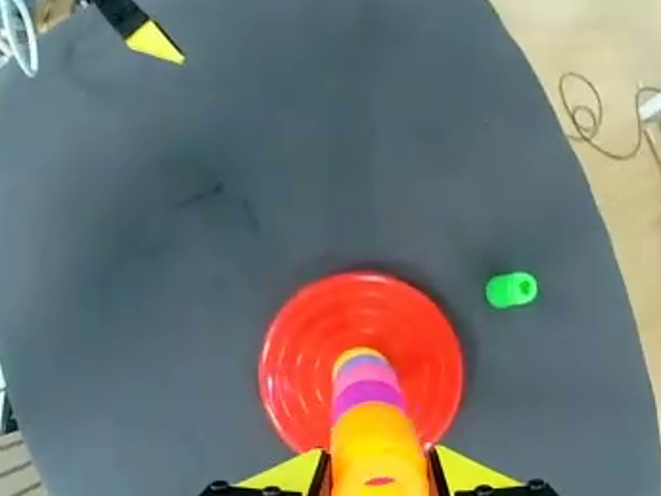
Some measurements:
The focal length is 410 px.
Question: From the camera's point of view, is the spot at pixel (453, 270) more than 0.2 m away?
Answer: yes

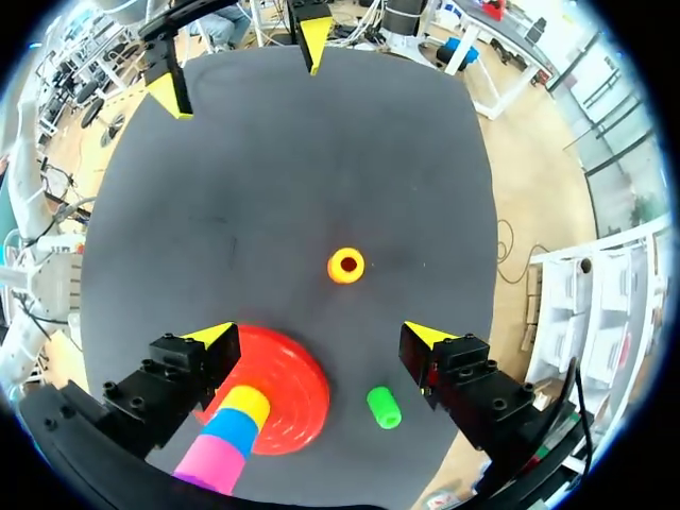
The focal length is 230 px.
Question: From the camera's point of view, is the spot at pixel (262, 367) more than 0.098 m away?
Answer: yes

